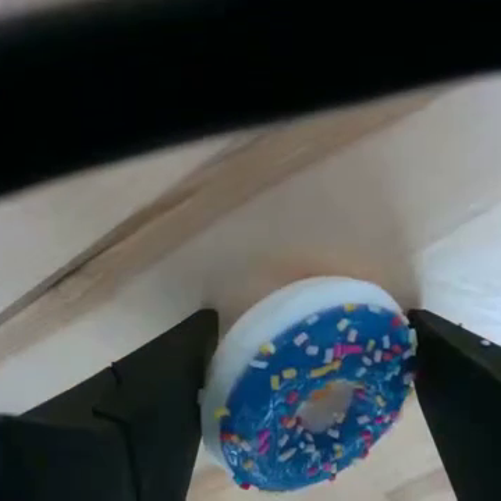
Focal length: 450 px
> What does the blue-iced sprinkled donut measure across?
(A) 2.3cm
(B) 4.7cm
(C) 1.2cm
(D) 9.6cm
B
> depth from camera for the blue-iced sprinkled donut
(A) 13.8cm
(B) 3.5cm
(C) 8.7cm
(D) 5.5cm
C
